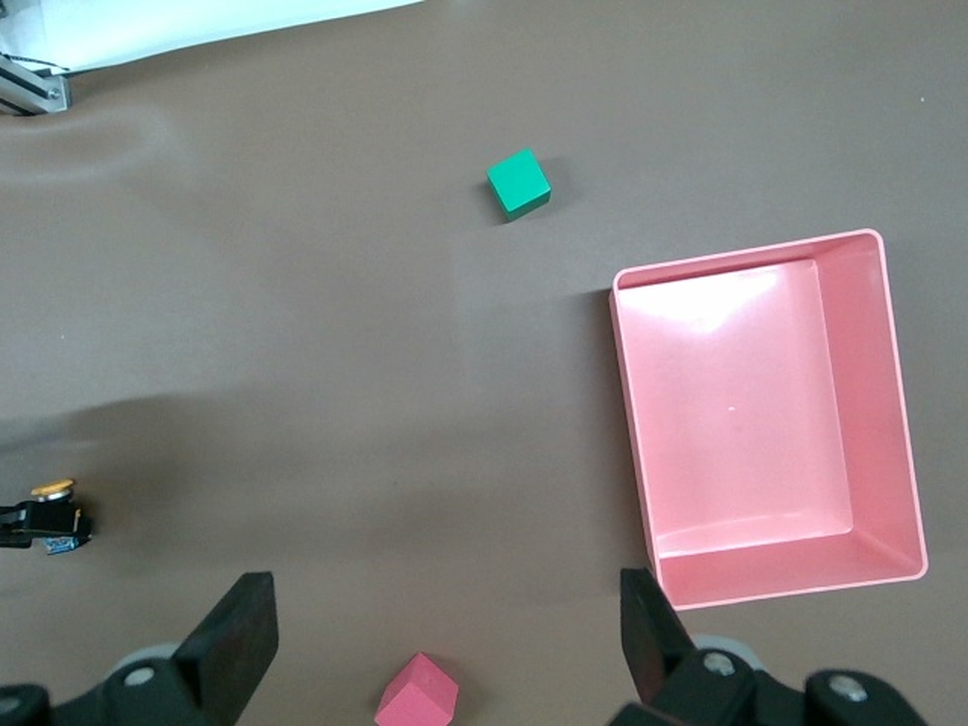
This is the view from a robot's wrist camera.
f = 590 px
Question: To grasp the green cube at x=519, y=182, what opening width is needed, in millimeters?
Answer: 51 mm

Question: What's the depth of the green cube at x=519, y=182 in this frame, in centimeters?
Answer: 59.3 cm

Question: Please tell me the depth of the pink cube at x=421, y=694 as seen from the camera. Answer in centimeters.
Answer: 60.0 cm

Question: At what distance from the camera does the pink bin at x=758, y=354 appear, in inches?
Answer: 24.4 in

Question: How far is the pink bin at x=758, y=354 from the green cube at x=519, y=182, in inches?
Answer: 12.2 in

